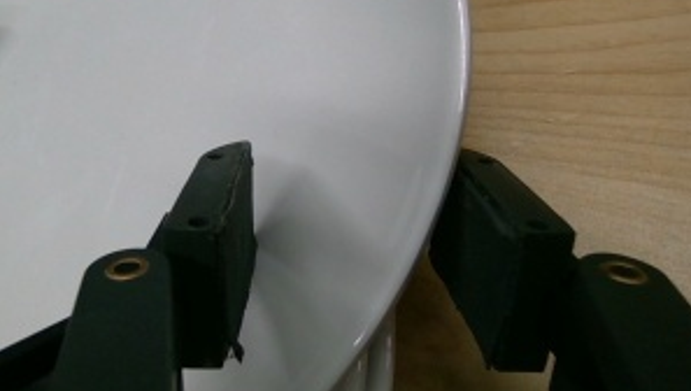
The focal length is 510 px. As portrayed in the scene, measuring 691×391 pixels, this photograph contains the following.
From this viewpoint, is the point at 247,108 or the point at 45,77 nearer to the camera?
the point at 247,108

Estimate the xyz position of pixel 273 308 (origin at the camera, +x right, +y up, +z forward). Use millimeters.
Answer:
(-13, -21, 93)

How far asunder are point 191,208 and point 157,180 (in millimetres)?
65

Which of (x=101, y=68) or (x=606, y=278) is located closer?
(x=606, y=278)

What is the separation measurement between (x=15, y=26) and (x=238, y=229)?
153mm

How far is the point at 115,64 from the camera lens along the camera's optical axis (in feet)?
0.524

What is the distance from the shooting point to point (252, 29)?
0.136m

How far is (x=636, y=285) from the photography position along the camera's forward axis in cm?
7.0

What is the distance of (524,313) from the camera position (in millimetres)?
74

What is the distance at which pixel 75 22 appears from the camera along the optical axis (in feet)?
0.552

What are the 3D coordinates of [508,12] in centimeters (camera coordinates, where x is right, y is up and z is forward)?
(4.9, 5.5, 15.3)

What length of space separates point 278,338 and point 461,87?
0.177 ft

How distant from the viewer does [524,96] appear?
0.138 metres

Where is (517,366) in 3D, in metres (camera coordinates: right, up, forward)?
(0.025, -0.025, 0.077)

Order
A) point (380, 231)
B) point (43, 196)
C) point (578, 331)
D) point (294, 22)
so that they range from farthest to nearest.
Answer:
point (43, 196)
point (294, 22)
point (380, 231)
point (578, 331)

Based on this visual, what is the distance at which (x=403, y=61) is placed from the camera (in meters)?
0.096

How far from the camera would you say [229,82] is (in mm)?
135

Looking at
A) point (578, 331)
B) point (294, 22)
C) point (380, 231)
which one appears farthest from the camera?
point (294, 22)

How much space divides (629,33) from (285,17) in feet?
0.300

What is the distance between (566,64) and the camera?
0.139 m

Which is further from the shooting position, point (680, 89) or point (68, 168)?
point (68, 168)

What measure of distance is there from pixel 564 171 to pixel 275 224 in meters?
0.071

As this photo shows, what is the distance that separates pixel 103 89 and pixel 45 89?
0.027 metres
